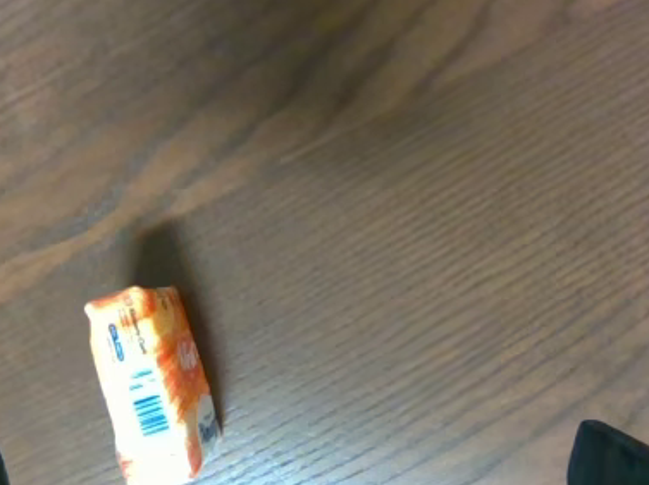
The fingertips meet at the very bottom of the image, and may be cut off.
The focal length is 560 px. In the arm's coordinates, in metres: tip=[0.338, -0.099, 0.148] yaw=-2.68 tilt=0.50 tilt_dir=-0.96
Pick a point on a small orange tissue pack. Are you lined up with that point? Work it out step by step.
Small orange tissue pack: pixel (155, 389)
Spot straight below the gripper: (304, 376)
Gap right in the image ≈ -0.052 m
Gap up in the image ≈ 0.000 m
Image right, in the arm's axes = (cos(yaw), sin(yaw)) = (cos(-2.68), sin(-2.68)) = (-0.895, -0.445)
Image up, in the arm's axes = (-sin(yaw), cos(yaw)) = (0.445, -0.895)
Move = gap right * image right + gap up * image up = -0.052 * (-0.895, -0.445) + 0.000 * (0.445, -0.895) = (0.047, 0.023) m
New position = tip + move = (0.338, -0.099) + (0.047, 0.023) = (0.385, -0.076) m
Distance to move = sqrt(0.047^2 + 0.023^2) = 0.052 m
Lined up (within 0.02 m)? 0.052 >= 0.02, so no
